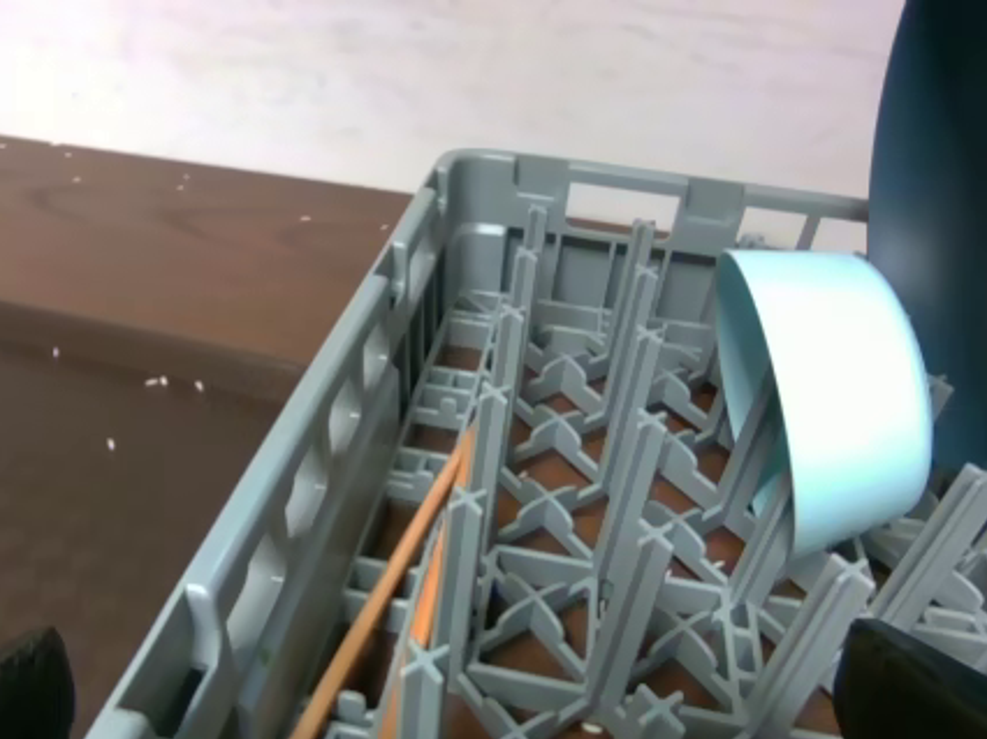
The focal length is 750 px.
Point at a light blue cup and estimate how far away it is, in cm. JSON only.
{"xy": [814, 323], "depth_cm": 23.8}
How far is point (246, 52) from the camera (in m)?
0.575
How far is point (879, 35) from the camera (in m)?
0.487
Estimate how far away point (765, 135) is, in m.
0.536
